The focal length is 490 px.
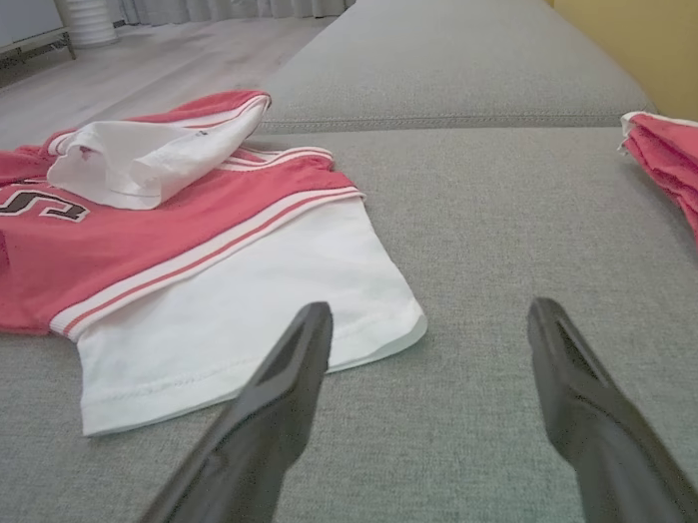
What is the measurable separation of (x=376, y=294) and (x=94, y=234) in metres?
0.152

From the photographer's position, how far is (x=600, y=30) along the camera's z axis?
0.894 m

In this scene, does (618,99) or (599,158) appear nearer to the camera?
(599,158)

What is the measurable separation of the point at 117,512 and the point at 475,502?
0.383ft

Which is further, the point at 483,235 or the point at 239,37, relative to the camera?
the point at 239,37

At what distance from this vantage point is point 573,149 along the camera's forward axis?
353mm

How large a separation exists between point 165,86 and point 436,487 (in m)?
2.387

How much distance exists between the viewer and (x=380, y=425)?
17.5 centimetres

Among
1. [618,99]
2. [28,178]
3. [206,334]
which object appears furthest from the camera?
[618,99]

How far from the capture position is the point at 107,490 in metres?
0.173

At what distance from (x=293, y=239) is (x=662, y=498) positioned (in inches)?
8.82

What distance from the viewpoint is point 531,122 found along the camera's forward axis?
0.564 meters

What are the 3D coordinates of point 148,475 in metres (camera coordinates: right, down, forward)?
(-0.068, 0.073, 0.175)

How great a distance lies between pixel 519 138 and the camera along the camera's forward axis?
1.275 ft

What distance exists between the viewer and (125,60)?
9.363 ft

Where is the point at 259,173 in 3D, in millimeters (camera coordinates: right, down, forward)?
(-59, -59, 340)

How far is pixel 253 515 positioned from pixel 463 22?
0.970 meters

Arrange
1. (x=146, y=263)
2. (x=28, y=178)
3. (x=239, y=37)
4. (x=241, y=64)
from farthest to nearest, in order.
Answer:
(x=239, y=37) > (x=241, y=64) > (x=28, y=178) > (x=146, y=263)

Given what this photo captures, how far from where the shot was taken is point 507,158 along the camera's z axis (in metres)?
0.346

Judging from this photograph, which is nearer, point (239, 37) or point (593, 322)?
point (593, 322)

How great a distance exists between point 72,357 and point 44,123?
206.9 centimetres

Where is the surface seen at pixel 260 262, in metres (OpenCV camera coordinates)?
(-0.044, 0.001, 0.254)

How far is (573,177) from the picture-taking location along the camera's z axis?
0.310 meters
